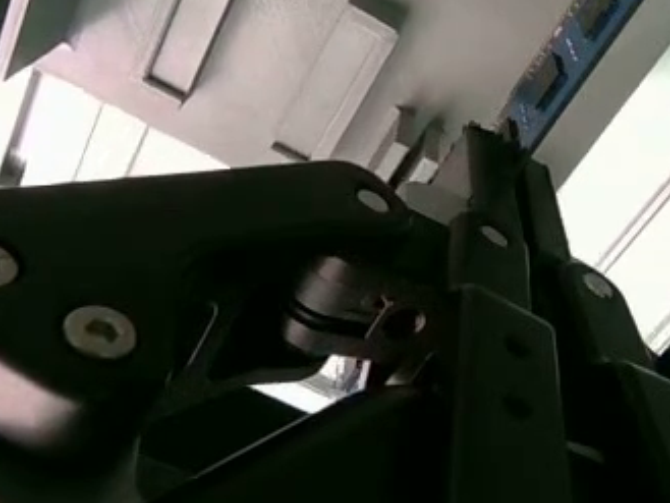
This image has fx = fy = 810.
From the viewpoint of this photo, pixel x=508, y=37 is 23.9 cm away.
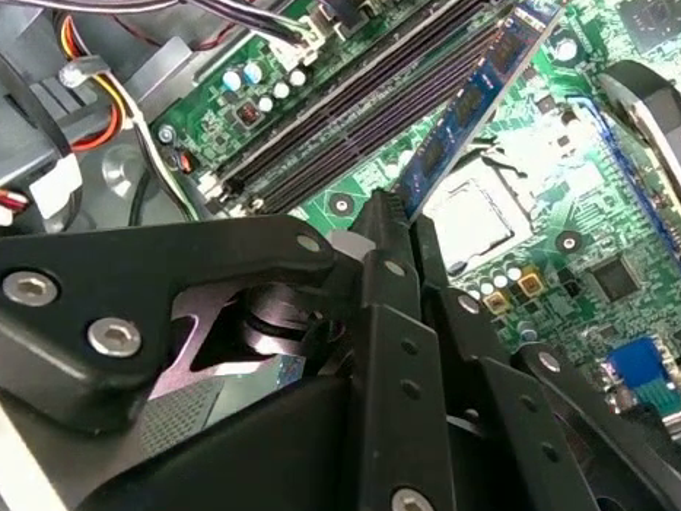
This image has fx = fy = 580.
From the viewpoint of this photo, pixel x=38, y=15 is 20.6 cm away.
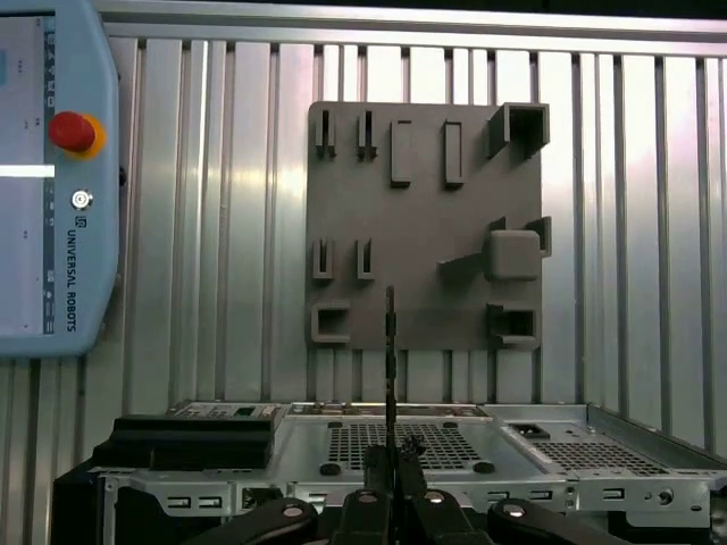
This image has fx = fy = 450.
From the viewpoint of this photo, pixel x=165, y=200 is 39.3 cm away.
